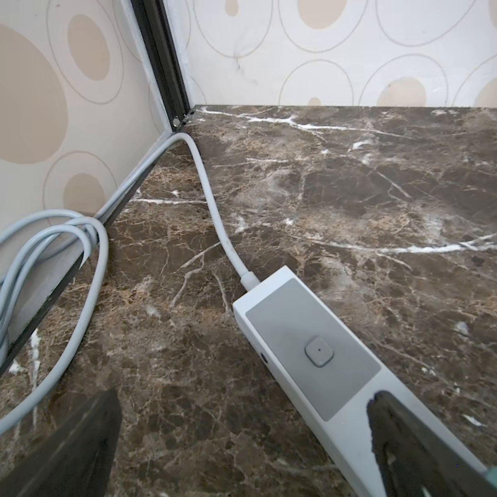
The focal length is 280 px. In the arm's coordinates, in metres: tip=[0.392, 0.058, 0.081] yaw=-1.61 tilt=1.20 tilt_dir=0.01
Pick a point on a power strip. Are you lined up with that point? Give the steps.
Power strip: at (312, 357)
Where the gripper would land if lowered straight down: (259, 444)
Offset right in the image ≈ 0.031 m
Offset up in the image ≈ 0.029 m
Image right, in the arm's axes = (cos(yaw), sin(yaw)) = (cos(-1.61), sin(-1.61)) = (-0.039, -0.999)
Image up, in the arm's axes = (-sin(yaw), cos(yaw)) = (0.999, -0.039)
Move = offset right × image right + offset up × image up = 0.031 × (-0.039, -0.999) + 0.029 × (0.999, -0.039) = (0.028, -0.032) m
Target = tip + move = (0.392, 0.058) + (0.028, -0.032) = (0.420, 0.026) m
Length of the move = √(0.028² + (-0.032)²) = 0.043 m
Lined up (within 0.02 m)? 0.043 ≥ 0.02, so no
